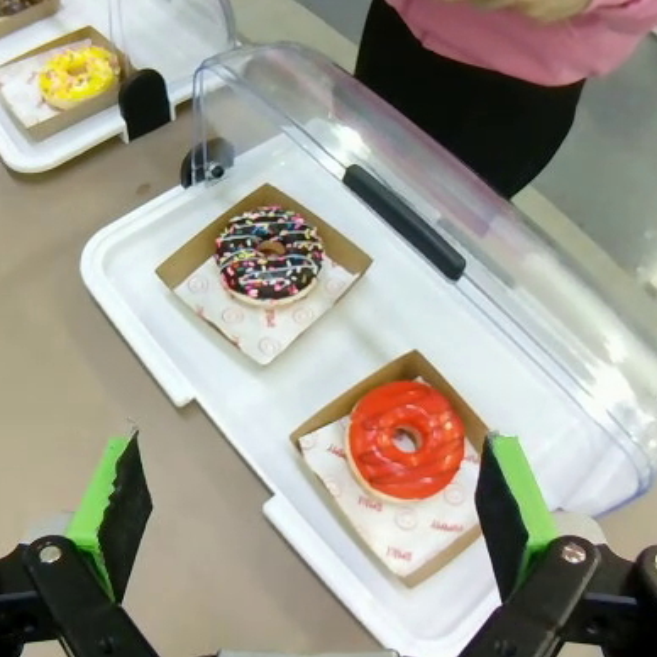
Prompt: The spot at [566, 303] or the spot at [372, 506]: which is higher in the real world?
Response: the spot at [566, 303]

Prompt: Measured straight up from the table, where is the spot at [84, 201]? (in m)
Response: 0.000 m

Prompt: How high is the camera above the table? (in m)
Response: 0.467 m

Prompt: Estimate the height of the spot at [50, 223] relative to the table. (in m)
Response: 0.000 m

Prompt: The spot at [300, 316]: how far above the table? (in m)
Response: 0.020 m

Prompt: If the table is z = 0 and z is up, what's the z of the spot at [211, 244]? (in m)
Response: 0.025 m

